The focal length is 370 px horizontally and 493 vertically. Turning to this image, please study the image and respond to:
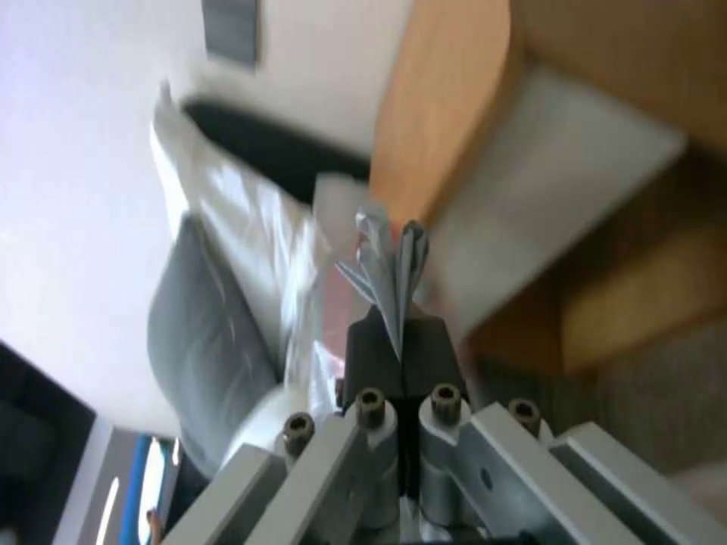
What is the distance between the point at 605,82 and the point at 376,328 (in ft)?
0.78

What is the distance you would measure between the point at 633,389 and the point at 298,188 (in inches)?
26.06

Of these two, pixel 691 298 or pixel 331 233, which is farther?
pixel 331 233

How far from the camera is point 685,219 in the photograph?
46.0 centimetres

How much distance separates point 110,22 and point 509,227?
0.72 metres

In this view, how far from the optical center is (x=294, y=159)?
77.8 cm

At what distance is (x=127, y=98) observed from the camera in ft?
2.49

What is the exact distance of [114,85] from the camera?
0.74 m

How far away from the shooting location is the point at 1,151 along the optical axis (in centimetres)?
85.7

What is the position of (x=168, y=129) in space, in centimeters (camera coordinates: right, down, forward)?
(-36.9, -20.4, 68.7)

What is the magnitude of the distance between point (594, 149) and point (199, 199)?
65.6 cm

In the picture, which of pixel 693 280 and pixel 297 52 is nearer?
pixel 693 280

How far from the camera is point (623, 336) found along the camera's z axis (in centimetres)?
52.4

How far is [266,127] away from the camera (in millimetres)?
760

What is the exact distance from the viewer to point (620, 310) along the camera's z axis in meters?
0.53

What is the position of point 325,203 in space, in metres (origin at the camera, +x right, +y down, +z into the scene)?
(-0.073, -0.100, 0.704)

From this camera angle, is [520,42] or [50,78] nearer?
[520,42]

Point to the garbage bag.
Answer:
[390, 266]
